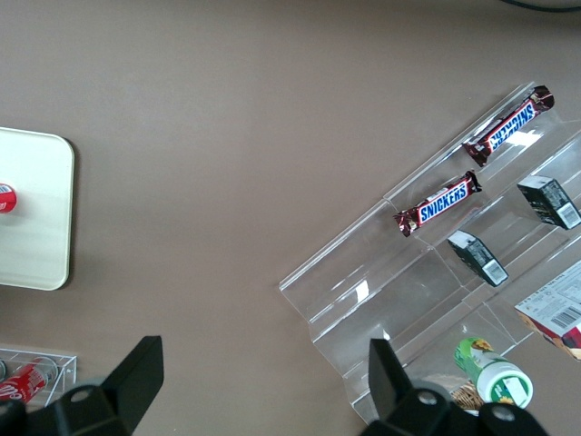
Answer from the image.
What distance separates the spot at pixel <196, 272> from the camera? Tell me briefly.
0.612 metres, roughly.
i need the depth for the spot at pixel <324, 387>
Tell me briefly.
Looks like 0.638 metres.
In the actual world, the spot at pixel <145, 324> is how far from the spot at pixel <436, 263>? Tell me briefly.
Estimated: 0.509 metres.
How far from the camera would you say the spot at pixel <436, 263> is? Tell me briefly.
About 0.605 metres.
What's the distance to the spot at pixel <361, 183> from the camera position? Tell me briefly.
Around 0.593 metres.
